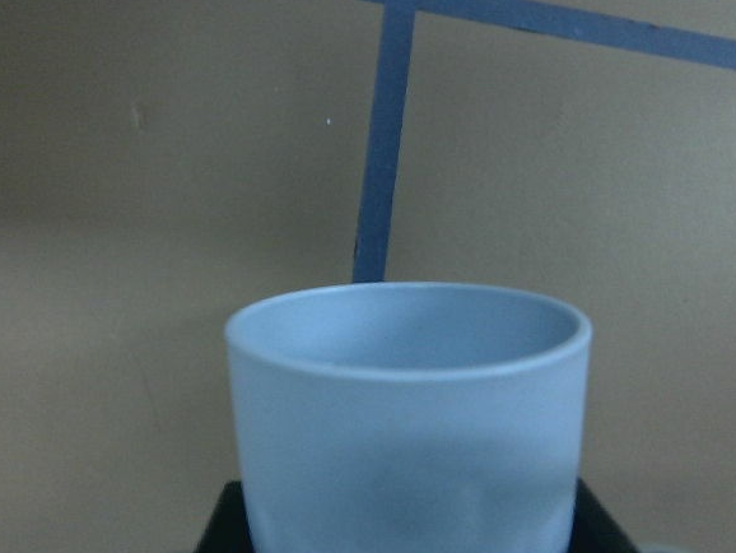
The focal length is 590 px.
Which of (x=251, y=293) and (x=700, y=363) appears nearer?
(x=251, y=293)

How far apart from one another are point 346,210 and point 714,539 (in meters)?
0.170

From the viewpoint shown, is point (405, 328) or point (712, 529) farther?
point (712, 529)

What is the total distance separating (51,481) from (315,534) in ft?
0.332

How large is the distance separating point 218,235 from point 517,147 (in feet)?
0.327

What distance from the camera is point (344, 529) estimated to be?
4.50 inches

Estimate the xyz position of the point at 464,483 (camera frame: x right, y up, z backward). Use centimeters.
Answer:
(1.9, -4.0, -11.5)

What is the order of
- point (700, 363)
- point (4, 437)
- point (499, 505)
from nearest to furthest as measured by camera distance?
point (499, 505) < point (4, 437) < point (700, 363)

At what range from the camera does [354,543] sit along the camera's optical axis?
11.4cm

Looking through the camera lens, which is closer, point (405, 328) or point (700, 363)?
point (405, 328)

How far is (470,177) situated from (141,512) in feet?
0.479

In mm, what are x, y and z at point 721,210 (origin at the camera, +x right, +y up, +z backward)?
(121, 22, -205)

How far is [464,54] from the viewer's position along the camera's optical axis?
0.191m

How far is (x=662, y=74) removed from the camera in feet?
0.661

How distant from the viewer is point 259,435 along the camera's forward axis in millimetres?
126

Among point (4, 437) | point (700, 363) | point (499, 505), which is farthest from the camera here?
point (700, 363)

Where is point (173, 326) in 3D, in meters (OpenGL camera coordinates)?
(-0.059, -0.015, -0.178)

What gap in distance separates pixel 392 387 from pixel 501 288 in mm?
89

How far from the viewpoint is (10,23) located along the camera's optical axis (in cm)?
17.1

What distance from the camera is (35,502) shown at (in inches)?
6.76

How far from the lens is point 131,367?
176 millimetres

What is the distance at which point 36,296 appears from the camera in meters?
0.172
